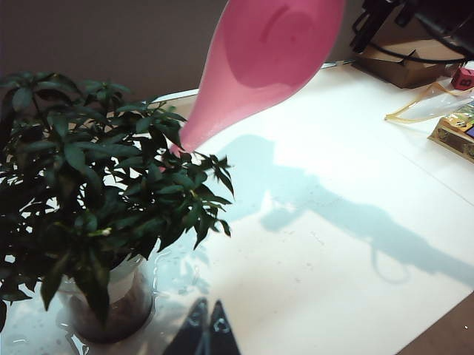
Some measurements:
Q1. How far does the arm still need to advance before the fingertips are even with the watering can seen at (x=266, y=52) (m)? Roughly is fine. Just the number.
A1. 0.33

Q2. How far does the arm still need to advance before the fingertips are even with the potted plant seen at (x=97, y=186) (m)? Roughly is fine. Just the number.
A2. 0.11

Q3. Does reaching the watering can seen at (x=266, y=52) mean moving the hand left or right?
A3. right

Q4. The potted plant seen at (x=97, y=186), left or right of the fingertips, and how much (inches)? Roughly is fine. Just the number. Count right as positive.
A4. -3

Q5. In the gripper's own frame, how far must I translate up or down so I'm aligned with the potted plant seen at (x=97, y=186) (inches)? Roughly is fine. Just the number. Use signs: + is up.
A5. -1

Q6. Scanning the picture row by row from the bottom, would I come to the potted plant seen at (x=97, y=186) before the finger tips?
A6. no

